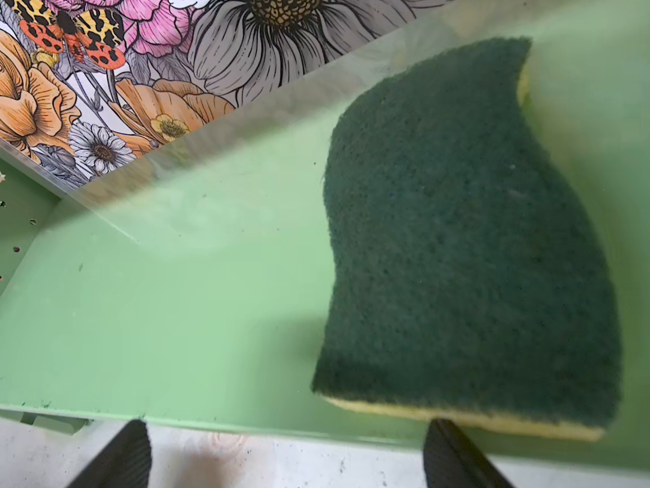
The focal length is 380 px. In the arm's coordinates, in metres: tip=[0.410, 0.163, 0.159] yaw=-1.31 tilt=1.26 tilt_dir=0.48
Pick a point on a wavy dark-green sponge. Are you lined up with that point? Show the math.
Wavy dark-green sponge: pixel (470, 242)
Where the gripper would land if it went straight down: (331, 460)
Error right in the image: about 0.056 m
Error up in the image: about 0.033 m
Image right, in the arm's axes = (cos(yaw), sin(yaw)) = (cos(-1.31), sin(-1.31)) = (0.258, -0.966)
Image up, in the arm's axes = (-sin(yaw), cos(yaw)) = (0.966, 0.258)
Move = error right * image right + error up * image up = 0.056 * (0.258, -0.966) + 0.033 * (0.966, 0.258) = (0.046, -0.046) m
Target = tip + move = (0.410, 0.163) + (0.046, -0.046) = (0.456, 0.117) m
Distance to move = sqrt(0.046^2 + (-0.046)^2) = 0.065 m
Lined up (within 0.02 m)? 0.065 >= 0.02, so no
